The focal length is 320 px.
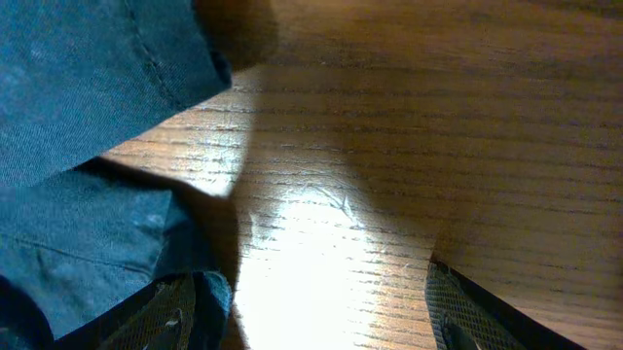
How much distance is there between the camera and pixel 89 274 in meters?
0.109

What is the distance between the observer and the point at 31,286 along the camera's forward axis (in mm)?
117

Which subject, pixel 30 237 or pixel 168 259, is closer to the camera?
pixel 168 259

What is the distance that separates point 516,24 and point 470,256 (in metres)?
0.060

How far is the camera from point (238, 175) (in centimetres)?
9.2

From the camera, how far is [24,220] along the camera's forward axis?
10.4cm

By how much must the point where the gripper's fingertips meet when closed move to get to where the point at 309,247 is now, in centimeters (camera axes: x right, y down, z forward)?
(0.0, -1.2, 0.2)

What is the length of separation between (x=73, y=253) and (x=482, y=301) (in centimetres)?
12.6

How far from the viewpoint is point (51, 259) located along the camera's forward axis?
11.1 cm

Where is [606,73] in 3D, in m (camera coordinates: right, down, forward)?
(0.066, -0.022, 0.069)

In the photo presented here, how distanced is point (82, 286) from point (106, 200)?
0.040 metres

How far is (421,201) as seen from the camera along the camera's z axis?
8.6cm

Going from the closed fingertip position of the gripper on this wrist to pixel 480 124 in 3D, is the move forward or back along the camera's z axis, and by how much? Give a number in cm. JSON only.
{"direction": "back", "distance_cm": 1.8}

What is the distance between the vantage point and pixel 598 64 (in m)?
0.069

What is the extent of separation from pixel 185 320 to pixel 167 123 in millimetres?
56

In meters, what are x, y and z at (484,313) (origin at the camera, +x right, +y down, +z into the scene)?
(0.037, 0.030, 0.066)

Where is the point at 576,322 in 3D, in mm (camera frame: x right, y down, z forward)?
(77, 43, 90)

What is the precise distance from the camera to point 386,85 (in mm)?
77

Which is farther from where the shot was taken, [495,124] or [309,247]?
[309,247]

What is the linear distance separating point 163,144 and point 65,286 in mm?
70

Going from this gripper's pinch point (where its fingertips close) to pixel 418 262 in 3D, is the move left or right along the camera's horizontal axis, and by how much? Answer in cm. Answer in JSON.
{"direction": "right", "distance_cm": 3.2}

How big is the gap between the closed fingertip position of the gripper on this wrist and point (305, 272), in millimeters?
6

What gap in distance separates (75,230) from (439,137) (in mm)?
116

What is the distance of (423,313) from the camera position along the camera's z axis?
3.85 inches

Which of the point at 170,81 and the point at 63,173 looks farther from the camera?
the point at 63,173
